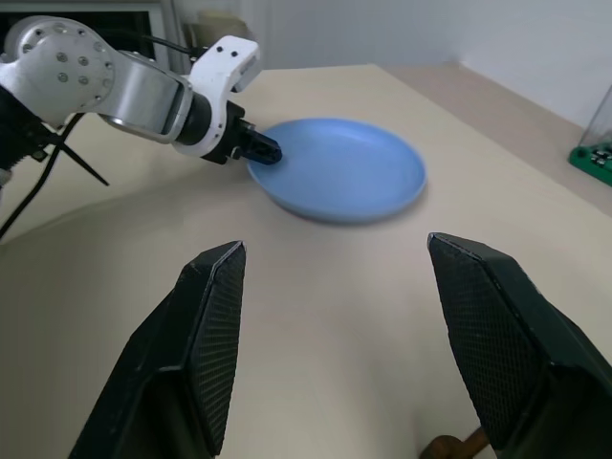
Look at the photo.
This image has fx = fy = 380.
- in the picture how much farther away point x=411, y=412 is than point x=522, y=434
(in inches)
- 6.8 inches
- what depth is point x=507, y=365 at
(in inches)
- 2.5 inches
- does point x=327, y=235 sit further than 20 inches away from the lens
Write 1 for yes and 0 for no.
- 0
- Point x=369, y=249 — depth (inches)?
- 13.3 inches
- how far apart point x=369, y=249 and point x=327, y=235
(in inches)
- 1.6 inches
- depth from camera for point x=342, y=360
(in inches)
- 10.1 inches
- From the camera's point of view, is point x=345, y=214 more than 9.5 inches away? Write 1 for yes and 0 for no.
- 1
